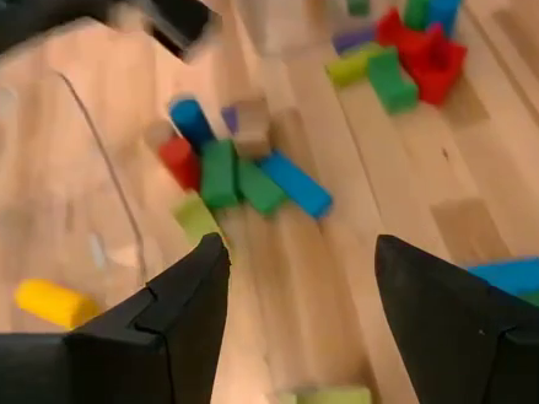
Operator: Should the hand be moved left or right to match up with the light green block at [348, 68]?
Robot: right
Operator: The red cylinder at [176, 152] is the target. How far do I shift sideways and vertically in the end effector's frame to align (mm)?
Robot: 90 to the left, 37 down
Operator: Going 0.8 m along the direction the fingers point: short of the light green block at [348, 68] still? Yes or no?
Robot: no
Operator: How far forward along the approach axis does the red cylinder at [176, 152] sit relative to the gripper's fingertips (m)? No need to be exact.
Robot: 0.25
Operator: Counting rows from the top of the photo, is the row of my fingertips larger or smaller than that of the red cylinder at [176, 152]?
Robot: larger
